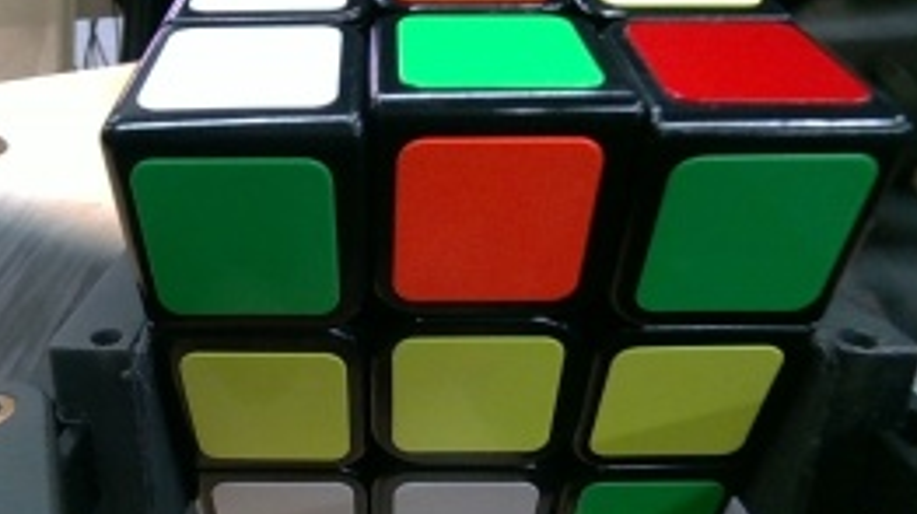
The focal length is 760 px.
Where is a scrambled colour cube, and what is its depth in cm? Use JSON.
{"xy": [495, 211], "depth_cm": 6.8}
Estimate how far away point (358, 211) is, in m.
0.067
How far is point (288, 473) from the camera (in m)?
0.089
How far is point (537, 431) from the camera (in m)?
0.084
